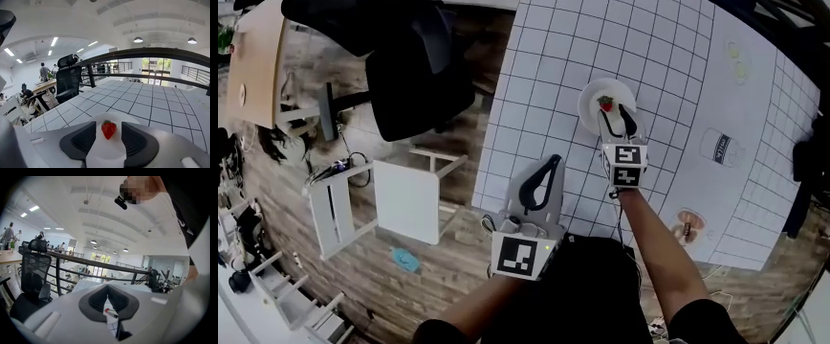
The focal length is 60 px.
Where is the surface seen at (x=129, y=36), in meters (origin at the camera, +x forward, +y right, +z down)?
(4.367, 2.005, -4.048)

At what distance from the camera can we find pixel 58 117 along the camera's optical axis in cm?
18.7

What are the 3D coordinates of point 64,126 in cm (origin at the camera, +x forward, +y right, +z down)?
(14.9, -12.9, 12.7)

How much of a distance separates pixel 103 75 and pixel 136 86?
0.494m

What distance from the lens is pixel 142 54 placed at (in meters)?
0.428

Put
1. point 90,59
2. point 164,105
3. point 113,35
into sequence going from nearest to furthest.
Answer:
point 164,105 < point 90,59 < point 113,35

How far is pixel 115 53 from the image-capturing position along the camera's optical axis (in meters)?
0.563

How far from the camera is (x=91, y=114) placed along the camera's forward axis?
19.2 cm

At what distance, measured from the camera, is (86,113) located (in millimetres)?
202

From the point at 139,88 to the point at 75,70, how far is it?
894mm

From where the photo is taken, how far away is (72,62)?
873 mm

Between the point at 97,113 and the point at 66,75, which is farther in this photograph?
the point at 66,75

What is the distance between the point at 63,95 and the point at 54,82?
1.079 metres

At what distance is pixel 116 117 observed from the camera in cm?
15.6

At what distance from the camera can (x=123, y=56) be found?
20.98 inches

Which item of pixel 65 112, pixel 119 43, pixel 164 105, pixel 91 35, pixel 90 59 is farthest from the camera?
pixel 119 43

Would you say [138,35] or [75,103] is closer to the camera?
[75,103]

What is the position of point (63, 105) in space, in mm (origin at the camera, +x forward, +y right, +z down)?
(261, -202, 100)

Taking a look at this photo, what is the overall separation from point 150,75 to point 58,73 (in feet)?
4.173

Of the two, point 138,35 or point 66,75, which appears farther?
point 138,35

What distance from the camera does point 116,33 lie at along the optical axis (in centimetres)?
387.2

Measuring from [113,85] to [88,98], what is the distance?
8.02 inches

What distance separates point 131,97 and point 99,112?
0.156 meters
